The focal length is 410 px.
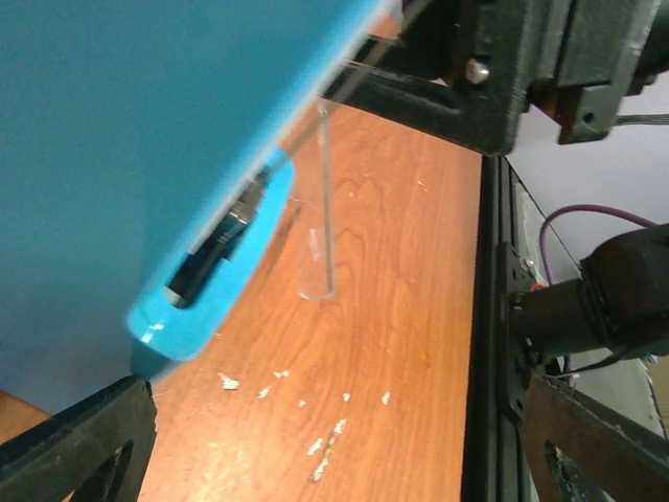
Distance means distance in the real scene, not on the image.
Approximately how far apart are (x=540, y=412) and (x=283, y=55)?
3.32 inches

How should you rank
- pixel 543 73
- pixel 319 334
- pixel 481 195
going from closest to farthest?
pixel 543 73 < pixel 319 334 < pixel 481 195

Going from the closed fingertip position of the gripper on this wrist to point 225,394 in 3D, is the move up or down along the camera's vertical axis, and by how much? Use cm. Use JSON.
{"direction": "down", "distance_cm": 2.2}

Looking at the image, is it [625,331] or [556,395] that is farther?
[625,331]

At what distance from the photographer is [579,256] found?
67.6 centimetres

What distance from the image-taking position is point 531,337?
35.5 cm

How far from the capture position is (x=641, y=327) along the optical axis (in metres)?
0.295

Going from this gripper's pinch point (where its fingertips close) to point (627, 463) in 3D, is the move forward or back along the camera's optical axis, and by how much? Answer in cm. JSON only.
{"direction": "back", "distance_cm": 3.4}

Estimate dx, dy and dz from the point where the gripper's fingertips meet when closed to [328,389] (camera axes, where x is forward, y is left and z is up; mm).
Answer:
(106, 3, -33)

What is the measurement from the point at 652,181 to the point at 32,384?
712 mm

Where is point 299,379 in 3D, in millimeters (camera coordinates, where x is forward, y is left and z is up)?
(191, 15, -59)

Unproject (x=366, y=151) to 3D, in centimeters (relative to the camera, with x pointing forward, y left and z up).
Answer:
(31.7, -2.7, 7.8)

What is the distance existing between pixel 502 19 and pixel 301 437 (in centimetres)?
16.9

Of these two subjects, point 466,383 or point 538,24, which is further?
point 466,383

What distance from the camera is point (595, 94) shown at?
110 millimetres

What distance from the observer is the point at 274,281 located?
0.202 meters

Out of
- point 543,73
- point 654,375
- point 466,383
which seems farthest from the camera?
point 654,375

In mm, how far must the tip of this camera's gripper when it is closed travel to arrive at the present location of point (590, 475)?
50

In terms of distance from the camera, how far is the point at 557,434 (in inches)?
3.10

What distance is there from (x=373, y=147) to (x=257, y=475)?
248mm

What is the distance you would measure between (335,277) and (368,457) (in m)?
0.095

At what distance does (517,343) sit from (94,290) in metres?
0.351

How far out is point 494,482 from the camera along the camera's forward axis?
268 mm

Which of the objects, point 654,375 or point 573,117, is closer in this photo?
point 573,117

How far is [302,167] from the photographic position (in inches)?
9.93

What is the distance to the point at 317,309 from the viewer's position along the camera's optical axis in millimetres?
216

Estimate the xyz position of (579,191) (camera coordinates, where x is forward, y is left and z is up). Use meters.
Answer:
(0.606, -0.372, 0.090)
